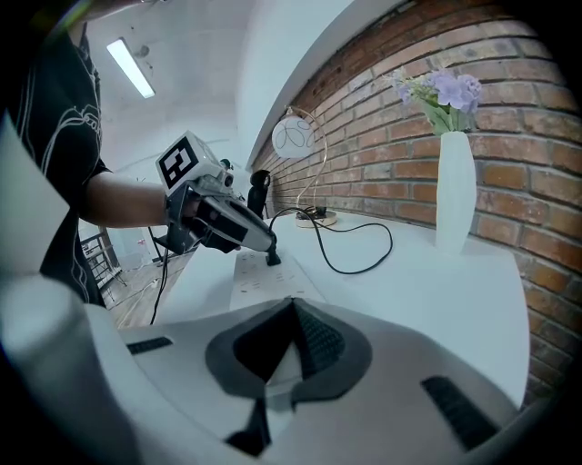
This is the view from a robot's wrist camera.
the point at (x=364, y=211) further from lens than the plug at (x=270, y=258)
Yes.
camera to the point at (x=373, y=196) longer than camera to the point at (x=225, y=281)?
Yes.
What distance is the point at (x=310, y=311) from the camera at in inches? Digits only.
3.4
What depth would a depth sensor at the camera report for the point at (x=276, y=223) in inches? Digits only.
22.6
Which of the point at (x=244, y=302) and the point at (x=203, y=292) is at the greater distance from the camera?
point at (x=203, y=292)
